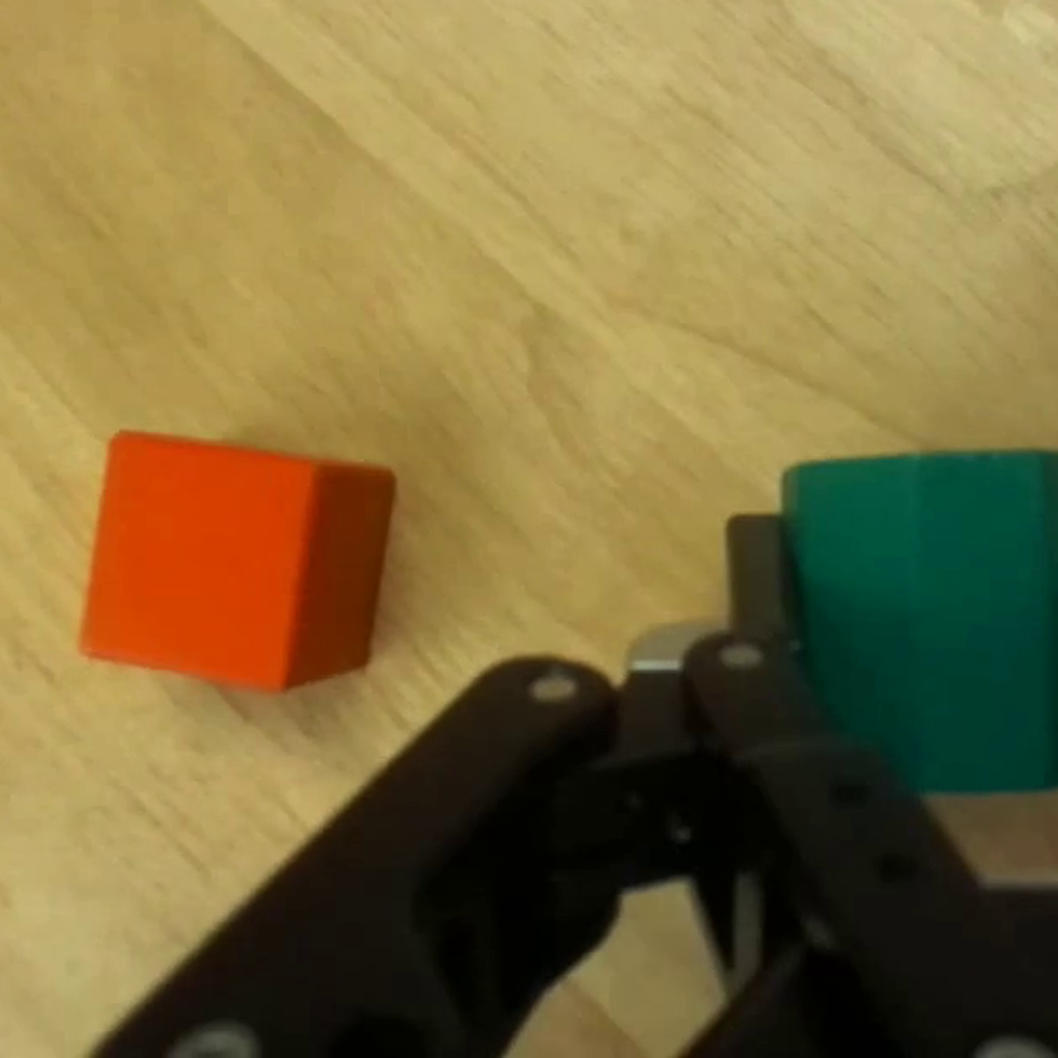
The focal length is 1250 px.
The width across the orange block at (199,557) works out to 4.1 centimeters.
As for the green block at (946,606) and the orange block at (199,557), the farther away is the orange block.
